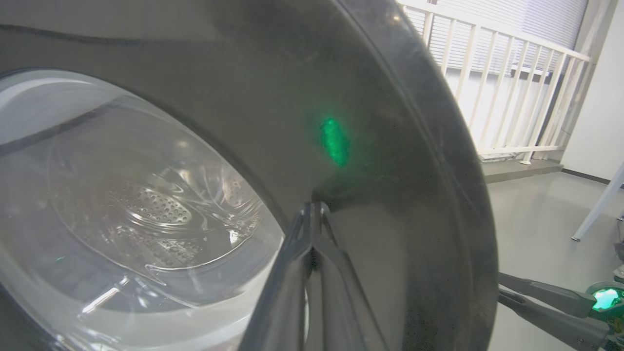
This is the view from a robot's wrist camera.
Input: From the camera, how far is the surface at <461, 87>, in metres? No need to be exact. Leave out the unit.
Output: 1.35
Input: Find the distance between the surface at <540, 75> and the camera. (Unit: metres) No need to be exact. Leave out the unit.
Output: 1.57
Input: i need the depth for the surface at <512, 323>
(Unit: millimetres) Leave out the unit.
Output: 755
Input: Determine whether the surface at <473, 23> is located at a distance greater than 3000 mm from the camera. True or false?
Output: False
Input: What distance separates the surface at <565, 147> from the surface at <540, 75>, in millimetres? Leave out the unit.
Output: 705
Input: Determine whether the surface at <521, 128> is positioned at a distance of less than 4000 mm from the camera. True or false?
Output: True
